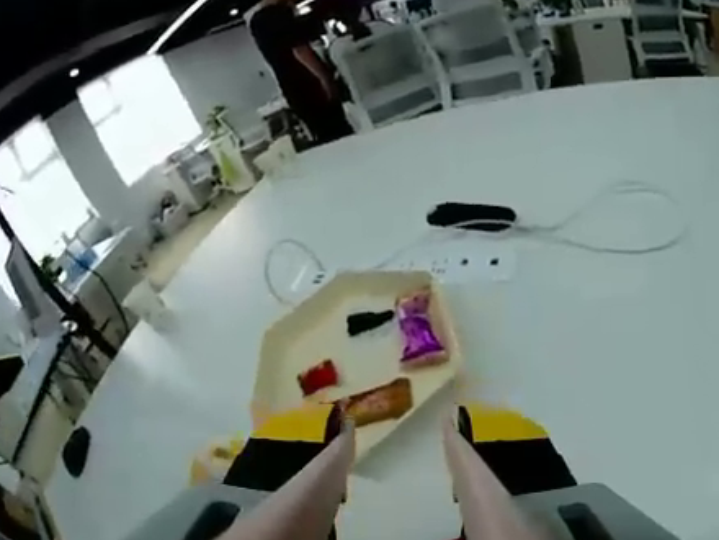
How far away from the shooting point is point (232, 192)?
4147mm

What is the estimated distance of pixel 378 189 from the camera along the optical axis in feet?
1.95

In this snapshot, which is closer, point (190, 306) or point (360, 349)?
point (360, 349)

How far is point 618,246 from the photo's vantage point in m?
0.27

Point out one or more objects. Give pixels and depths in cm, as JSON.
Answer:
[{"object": "orange-red bar", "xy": [373, 403], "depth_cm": 26.2}]

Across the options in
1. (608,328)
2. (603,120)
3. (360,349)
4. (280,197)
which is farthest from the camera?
(280,197)

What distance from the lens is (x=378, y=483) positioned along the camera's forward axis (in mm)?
225

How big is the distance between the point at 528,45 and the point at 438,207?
6.431 feet

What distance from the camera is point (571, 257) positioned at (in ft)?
0.97

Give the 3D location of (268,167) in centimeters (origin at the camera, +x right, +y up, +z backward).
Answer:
(-25.5, 27.7, -90.4)

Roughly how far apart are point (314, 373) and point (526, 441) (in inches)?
9.98

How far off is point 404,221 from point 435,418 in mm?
294

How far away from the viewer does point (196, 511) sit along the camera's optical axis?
0.05 metres

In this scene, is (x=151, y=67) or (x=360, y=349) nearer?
(x=360, y=349)

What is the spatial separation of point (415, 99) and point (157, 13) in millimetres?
3890

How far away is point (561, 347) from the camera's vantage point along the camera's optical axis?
237 mm

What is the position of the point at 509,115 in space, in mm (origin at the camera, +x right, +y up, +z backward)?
(304, 318, -613)

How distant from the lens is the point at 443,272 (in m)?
0.36
